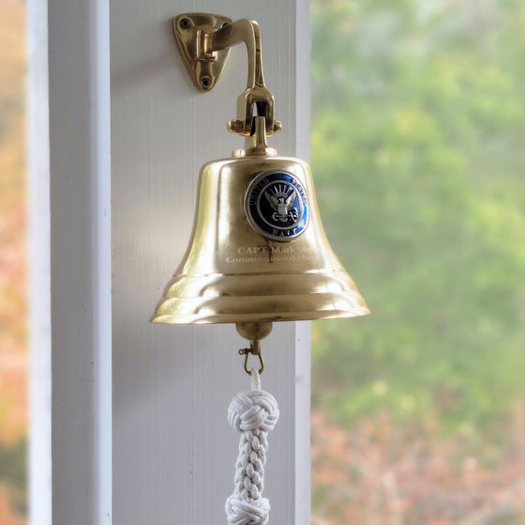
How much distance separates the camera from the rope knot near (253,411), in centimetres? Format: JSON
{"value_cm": 109.1}
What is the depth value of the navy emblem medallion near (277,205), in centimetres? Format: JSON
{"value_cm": 107.5}
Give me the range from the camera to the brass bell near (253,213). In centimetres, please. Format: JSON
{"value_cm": 107.3}
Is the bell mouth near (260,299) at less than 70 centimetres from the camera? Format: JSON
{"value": false}
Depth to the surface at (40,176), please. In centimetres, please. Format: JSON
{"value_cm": 118.5}
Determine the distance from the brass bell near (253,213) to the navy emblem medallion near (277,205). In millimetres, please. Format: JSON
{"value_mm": 21}
